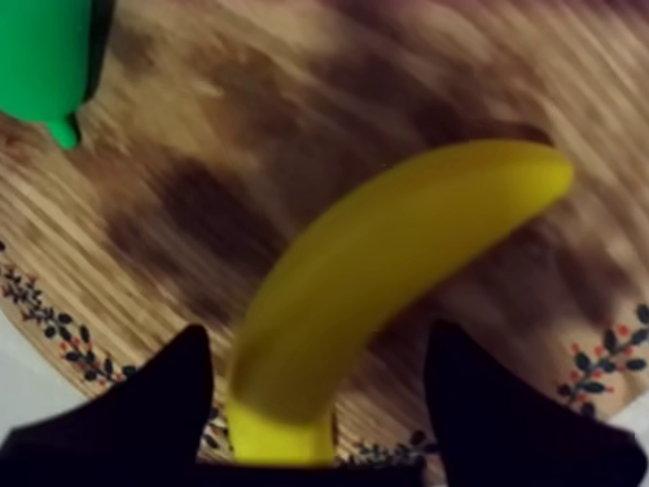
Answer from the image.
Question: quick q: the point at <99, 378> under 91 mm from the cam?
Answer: No

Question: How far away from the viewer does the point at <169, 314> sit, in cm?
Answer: 17.2 cm

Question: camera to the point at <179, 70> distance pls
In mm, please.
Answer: 138 mm

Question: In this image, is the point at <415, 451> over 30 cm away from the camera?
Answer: No

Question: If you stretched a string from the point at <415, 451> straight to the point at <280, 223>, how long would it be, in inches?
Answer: 3.7 in

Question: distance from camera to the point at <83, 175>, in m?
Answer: 0.157 m

